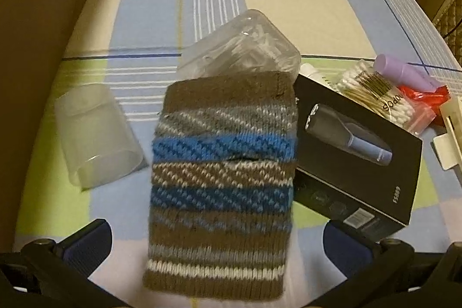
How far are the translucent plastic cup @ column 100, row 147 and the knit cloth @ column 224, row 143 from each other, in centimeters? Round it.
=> 8 centimetres
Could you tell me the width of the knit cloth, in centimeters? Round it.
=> 9 centimetres
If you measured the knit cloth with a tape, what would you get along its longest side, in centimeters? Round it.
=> 14 centimetres
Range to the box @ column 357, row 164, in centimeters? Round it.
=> 20 centimetres
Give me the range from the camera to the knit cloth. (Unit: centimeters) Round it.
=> 19 centimetres
